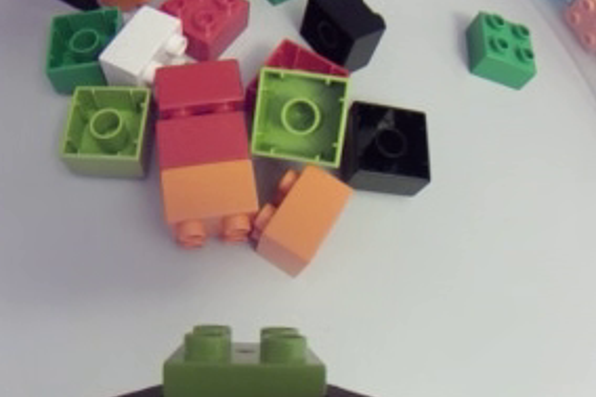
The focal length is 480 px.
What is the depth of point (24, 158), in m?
0.19
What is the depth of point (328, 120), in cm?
16.6
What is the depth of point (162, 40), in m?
0.17
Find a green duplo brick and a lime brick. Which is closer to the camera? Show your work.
Green duplo brick: at (242, 389), depth ≈ 10.3 cm
Lime brick: at (299, 99), depth ≈ 15.8 cm
Compare the depths: 10.3 < 15.8
Answer: green duplo brick
